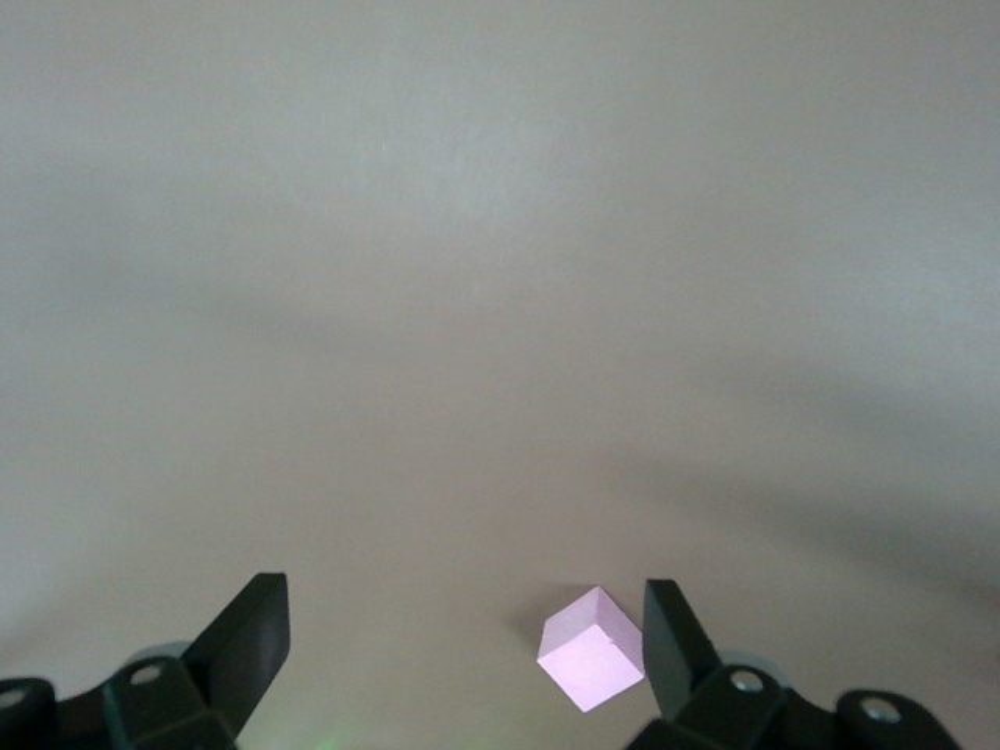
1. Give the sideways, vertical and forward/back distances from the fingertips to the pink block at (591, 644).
7.9 cm right, then 17.5 cm down, then 30.4 cm forward
